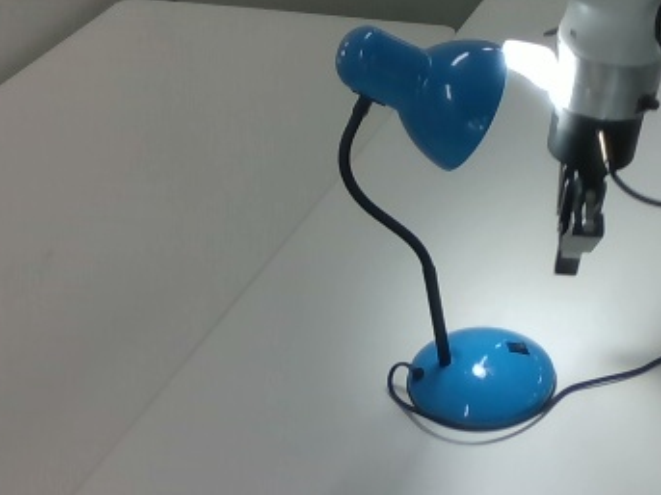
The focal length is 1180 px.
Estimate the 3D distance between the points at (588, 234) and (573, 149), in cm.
7.1
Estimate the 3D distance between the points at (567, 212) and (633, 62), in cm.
16.7
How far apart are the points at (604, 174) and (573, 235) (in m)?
0.056
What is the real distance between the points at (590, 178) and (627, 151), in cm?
3.7
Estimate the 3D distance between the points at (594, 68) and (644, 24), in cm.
5.0
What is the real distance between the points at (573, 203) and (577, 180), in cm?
2.1
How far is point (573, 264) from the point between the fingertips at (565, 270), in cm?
2.2
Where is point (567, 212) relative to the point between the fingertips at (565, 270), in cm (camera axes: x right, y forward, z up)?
-0.4, -5.3, 4.9
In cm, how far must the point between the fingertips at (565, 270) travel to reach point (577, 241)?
8.3
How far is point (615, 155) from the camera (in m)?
0.951
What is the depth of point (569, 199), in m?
0.998
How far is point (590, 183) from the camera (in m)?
0.965
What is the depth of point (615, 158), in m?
0.954
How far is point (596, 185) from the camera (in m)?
0.966
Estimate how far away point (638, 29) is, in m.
0.876
